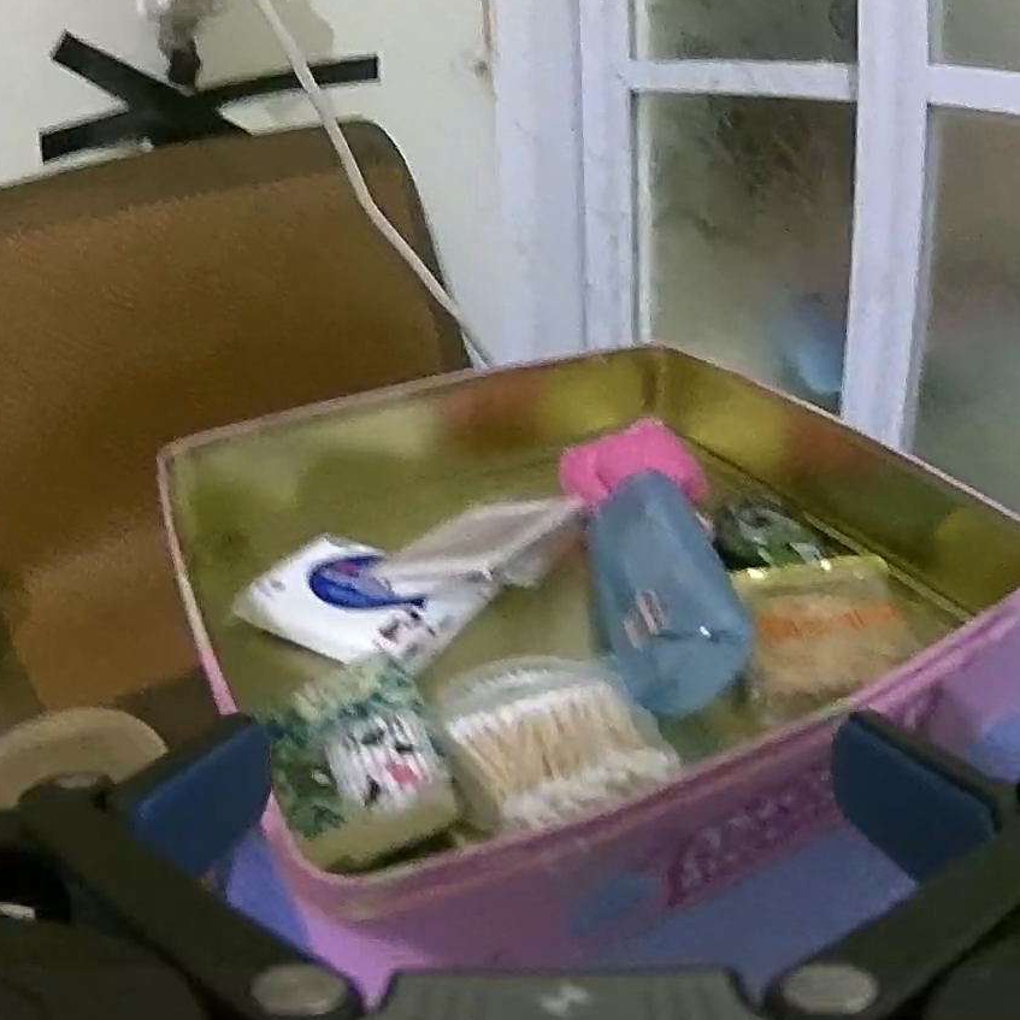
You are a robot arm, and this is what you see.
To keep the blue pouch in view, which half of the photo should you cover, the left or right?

Left.

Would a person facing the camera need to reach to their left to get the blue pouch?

Yes.

